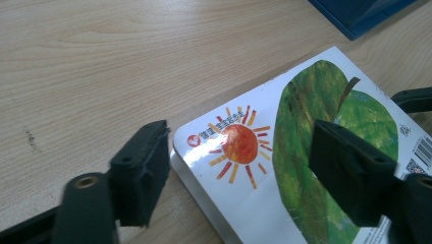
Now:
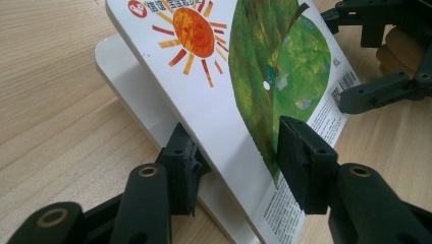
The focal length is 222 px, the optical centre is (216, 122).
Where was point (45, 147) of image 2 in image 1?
hidden
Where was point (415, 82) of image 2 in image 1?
out of view
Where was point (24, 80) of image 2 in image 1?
[122, 119]
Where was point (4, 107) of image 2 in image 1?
[105, 143]
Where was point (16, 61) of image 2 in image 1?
[117, 100]
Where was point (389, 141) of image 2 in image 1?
out of view
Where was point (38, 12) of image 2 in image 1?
[137, 52]
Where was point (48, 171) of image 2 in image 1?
hidden
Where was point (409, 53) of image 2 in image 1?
out of view
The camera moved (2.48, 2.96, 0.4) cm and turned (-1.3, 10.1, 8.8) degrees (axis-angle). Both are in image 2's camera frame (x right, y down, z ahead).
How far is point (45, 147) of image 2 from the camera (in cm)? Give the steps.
Match in image 1: hidden, so can't triangulate
Depth: about 11.3 cm
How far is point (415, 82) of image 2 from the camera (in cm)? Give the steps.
Match in image 1: out of view, so can't triangulate
Depth: about 16.3 cm
